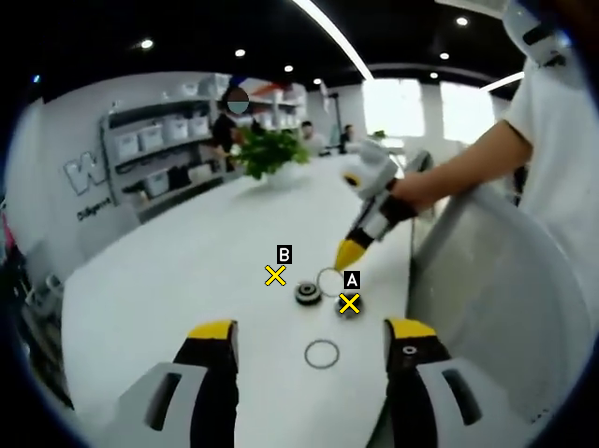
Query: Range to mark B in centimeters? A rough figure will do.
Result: 38 centimeters
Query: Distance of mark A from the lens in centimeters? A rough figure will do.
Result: 27 centimeters
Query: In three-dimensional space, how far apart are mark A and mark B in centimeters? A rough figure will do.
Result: 17 centimeters
